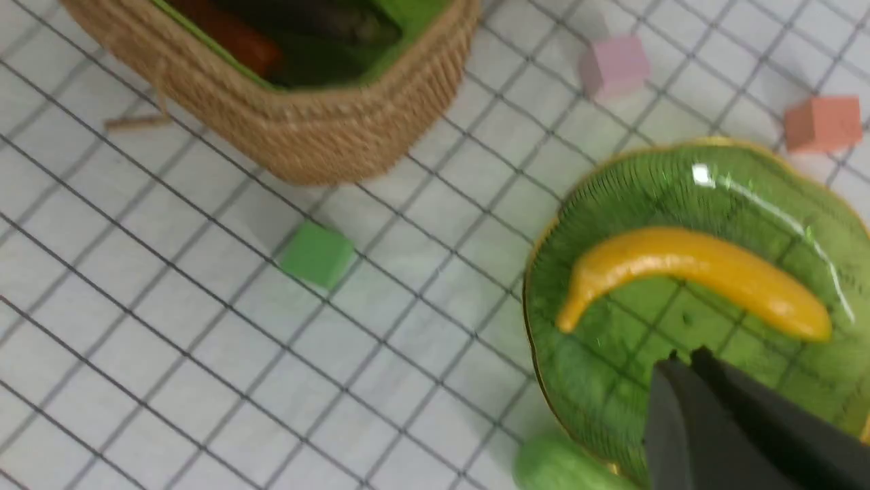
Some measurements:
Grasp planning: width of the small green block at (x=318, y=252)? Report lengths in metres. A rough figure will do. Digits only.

0.04

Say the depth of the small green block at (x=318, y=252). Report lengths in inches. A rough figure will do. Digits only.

15

